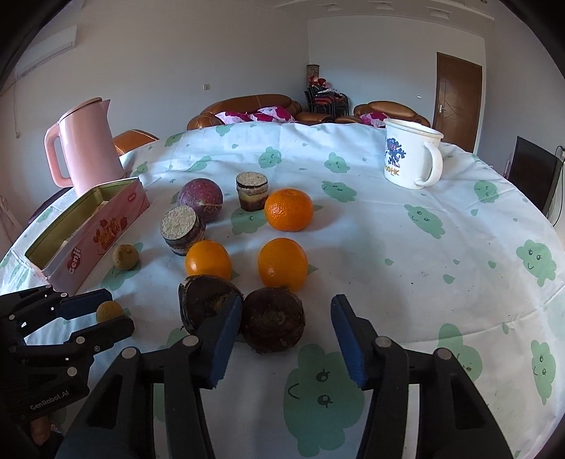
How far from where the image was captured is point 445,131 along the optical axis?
2707mm

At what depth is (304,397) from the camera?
97 millimetres

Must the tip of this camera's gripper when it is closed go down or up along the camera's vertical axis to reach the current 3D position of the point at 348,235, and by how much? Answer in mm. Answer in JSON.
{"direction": "up", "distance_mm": 44}

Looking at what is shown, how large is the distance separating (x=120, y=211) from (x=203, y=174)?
160mm

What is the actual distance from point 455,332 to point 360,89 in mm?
4471

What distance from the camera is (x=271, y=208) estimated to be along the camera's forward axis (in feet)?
0.657

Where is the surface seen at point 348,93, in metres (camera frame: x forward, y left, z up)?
(3.354, -1.238, 2.916)

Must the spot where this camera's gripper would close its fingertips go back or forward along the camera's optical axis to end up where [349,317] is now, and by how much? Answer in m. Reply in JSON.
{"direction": "back", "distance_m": 0.039}

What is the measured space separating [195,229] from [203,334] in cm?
11.6

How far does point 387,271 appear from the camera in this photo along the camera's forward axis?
0.163 m

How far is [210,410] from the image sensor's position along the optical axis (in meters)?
0.089

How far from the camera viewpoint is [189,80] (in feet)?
6.510

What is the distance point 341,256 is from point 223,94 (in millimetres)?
3249

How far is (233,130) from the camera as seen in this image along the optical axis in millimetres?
402

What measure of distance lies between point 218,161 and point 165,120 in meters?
2.492

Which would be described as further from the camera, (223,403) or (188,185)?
(188,185)

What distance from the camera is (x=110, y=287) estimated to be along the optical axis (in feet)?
0.516

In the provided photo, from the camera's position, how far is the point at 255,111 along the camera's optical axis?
8.579 feet

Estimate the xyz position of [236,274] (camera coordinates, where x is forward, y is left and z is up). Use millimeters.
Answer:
(170, 39, -25)

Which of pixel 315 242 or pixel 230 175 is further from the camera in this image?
pixel 230 175

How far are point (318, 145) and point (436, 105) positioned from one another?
13.343ft

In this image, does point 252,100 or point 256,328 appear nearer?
point 256,328

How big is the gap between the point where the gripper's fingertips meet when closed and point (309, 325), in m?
0.023

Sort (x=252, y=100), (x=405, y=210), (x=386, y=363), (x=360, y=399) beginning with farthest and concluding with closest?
1. (x=252, y=100)
2. (x=405, y=210)
3. (x=360, y=399)
4. (x=386, y=363)

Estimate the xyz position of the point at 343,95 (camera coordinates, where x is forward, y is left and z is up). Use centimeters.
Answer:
(331.4, -110.7, 280.3)

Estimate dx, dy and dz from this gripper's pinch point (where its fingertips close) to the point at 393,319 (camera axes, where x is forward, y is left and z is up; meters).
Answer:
(0.000, -0.074, -0.016)

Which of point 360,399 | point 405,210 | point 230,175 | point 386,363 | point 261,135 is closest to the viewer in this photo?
point 386,363
